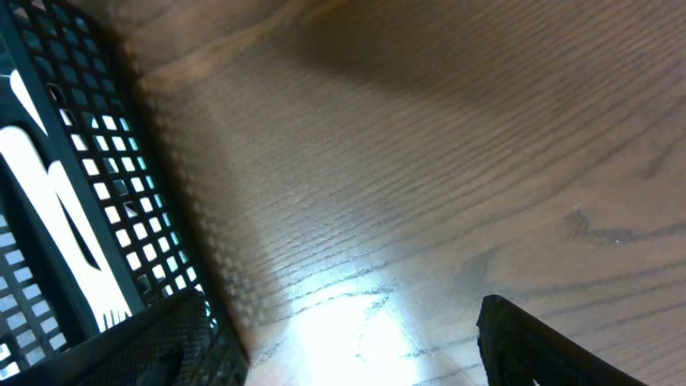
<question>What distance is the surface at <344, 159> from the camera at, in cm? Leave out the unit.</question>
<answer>22</answer>
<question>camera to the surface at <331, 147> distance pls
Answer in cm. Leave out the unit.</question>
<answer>22</answer>
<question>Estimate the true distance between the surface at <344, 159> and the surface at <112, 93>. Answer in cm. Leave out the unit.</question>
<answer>14</answer>
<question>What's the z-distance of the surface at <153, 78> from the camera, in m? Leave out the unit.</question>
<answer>0.22</answer>
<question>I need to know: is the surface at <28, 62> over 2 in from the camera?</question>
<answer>yes</answer>
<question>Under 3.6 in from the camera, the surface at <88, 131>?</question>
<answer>no</answer>
